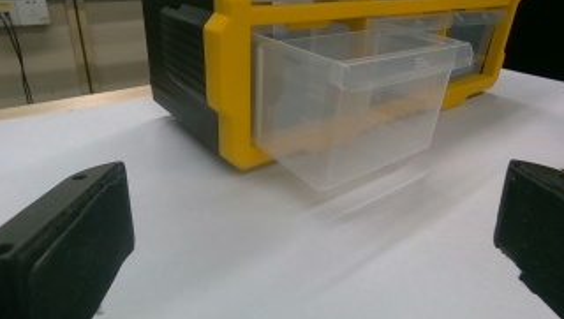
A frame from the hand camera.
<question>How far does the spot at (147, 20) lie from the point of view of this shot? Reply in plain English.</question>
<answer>From the viewpoint of this photo, the spot at (147, 20) is 0.328 m away.</answer>
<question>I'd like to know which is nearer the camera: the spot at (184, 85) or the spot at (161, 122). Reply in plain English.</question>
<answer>Between the spot at (161, 122) and the spot at (184, 85), the nearer to the camera turns out to be the spot at (184, 85).</answer>
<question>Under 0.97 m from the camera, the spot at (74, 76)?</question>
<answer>no</answer>
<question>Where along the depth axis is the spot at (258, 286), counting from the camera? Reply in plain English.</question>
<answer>Seen from the camera, the spot at (258, 286) lies at a depth of 0.196 m.</answer>
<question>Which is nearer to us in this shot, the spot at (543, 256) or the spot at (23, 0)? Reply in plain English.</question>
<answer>Of the two, the spot at (543, 256) and the spot at (23, 0), the one nearest the camera is the spot at (543, 256).</answer>
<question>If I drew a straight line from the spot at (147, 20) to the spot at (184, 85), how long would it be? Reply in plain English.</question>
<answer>The vector from the spot at (147, 20) to the spot at (184, 85) has a length of 0.084 m.</answer>
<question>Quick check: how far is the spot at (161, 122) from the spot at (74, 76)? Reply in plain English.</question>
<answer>The 3D distance between the spot at (161, 122) and the spot at (74, 76) comes to 1.087 m.</answer>
